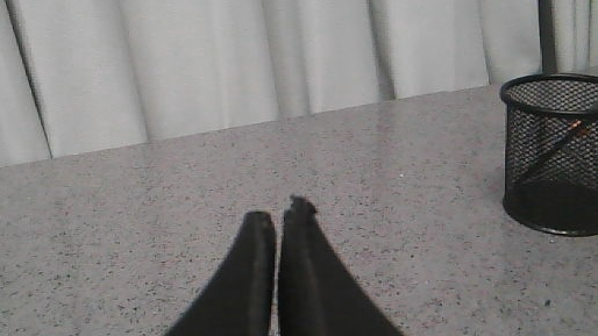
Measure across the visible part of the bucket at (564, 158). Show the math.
True size ~ 12.1 cm
Edges: (568, 74), (568, 235)
Size in pixels = 235 - 74 = 161 px
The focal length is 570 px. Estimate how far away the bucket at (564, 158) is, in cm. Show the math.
Depth = focal length * true size / size in pixels = 570 * 12.1 / 161 = 42.8 cm
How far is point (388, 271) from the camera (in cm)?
39.8
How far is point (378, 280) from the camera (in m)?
0.39
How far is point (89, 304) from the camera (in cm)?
39.4
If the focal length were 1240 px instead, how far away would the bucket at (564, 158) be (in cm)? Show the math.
Depth = focal length * true size / size in pixels = 1240 * 12.1 / 161 = 93.2 cm
